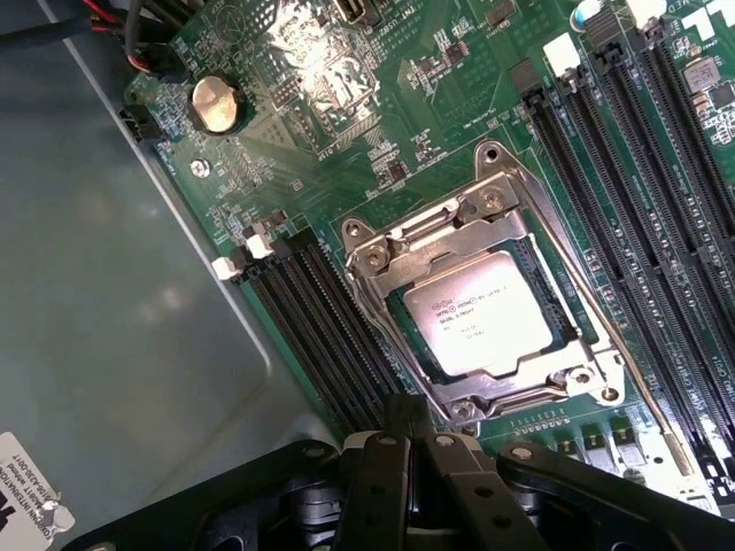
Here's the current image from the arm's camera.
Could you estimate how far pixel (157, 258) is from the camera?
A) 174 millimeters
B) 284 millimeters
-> A) 174 millimeters
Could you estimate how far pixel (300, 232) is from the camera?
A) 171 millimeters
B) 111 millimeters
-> A) 171 millimeters
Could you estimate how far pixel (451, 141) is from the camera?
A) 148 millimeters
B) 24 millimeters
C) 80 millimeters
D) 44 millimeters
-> A) 148 millimeters
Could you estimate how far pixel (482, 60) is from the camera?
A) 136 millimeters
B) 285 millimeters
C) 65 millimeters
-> A) 136 millimeters
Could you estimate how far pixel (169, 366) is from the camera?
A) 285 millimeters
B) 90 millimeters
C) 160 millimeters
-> C) 160 millimeters
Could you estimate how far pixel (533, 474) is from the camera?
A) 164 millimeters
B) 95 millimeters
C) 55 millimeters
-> B) 95 millimeters
